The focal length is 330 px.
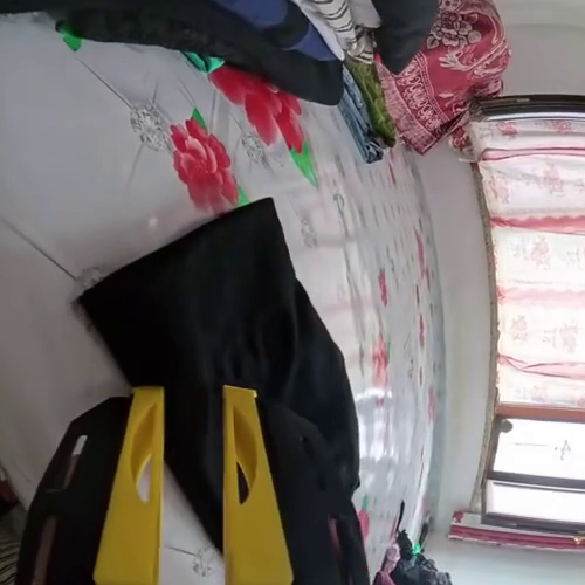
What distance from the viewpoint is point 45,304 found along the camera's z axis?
0.108 metres

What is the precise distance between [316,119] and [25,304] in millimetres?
446

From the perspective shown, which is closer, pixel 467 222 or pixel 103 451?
pixel 103 451

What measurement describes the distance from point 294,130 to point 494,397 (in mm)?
1903

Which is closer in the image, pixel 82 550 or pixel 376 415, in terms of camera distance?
pixel 82 550

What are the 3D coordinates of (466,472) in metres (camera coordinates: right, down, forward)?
(1.198, 1.037, 1.817)

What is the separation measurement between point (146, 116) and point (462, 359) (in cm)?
193.6

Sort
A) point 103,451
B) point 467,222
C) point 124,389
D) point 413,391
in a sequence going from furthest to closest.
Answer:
1. point 467,222
2. point 413,391
3. point 124,389
4. point 103,451

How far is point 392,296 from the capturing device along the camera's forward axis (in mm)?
739

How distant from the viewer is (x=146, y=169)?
164mm

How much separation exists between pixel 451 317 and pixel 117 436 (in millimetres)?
1902

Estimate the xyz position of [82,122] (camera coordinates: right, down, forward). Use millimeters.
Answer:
(-92, -90, 132)

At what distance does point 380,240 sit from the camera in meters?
0.692

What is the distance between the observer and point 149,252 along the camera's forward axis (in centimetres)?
16.2

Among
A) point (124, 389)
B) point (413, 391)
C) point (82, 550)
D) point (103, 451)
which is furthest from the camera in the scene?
point (413, 391)

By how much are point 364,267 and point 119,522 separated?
0.519 meters

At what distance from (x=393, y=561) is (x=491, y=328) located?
1.315 m

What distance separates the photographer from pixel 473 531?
1.656m

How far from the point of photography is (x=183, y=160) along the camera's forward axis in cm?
19.5

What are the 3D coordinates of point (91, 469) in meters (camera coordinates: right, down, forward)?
(-0.049, 0.043, 0.063)

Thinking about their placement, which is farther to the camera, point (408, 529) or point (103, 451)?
point (408, 529)

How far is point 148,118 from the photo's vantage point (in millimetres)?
172

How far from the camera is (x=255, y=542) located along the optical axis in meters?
0.056
